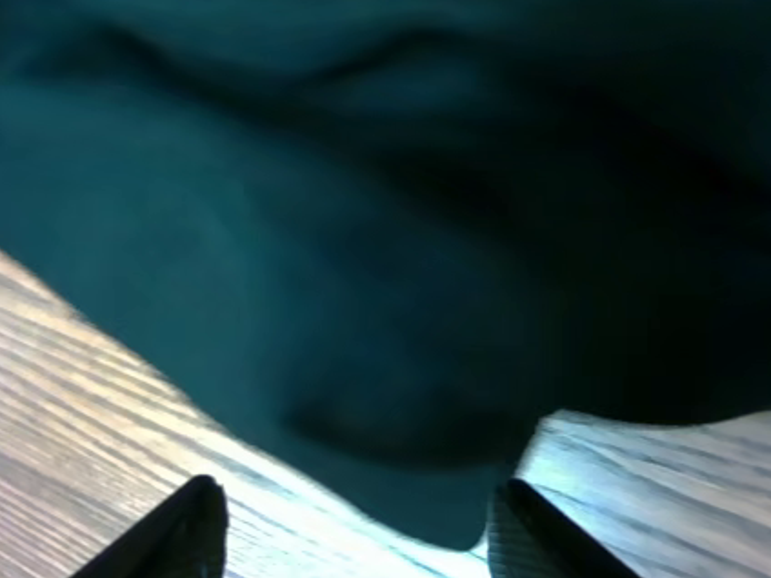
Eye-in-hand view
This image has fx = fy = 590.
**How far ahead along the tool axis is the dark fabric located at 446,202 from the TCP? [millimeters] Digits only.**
48

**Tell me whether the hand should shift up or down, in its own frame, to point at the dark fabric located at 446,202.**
up

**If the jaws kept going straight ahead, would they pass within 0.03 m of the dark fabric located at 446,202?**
No

